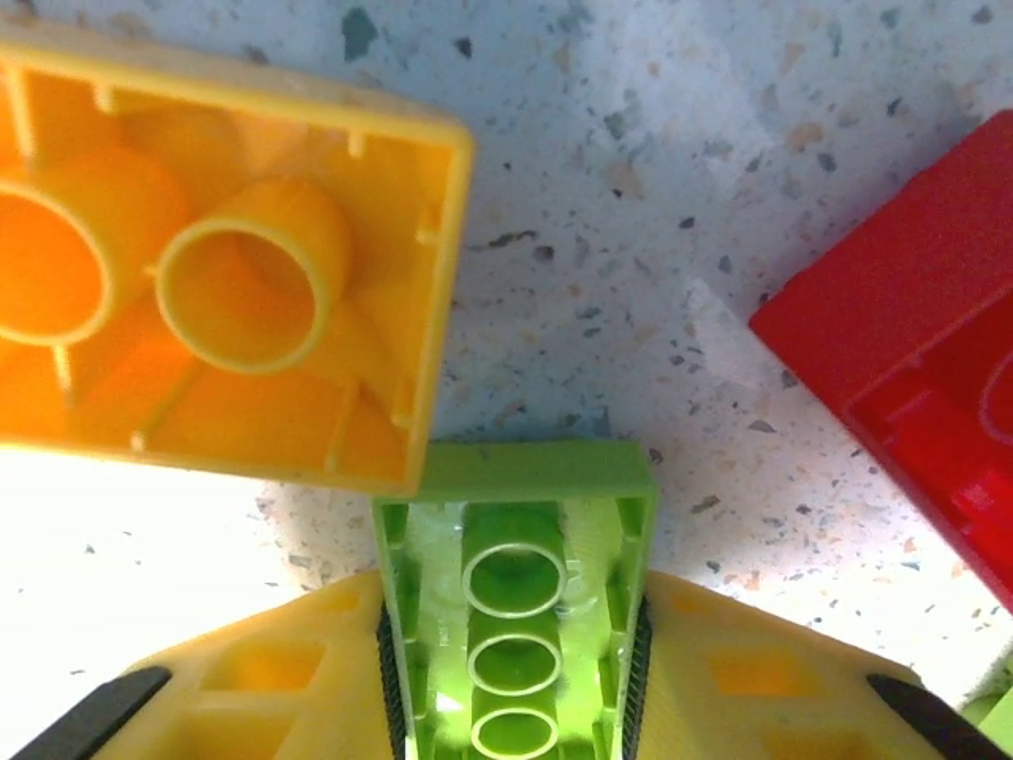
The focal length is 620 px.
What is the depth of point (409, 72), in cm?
6.0
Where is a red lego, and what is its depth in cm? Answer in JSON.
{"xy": [895, 325], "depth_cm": 5.3}
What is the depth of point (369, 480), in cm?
5.4
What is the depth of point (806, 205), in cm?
6.8
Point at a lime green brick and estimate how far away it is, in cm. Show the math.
Location: (515, 558)
Edge pixels: (386, 600), (638, 600)
Size in pixels = 638 - 386 = 252 px
Real size ~ 3.1 cm
Distance = focal length * real size / size in pixels = 620 * 3.1 / 252 = 7.6 cm
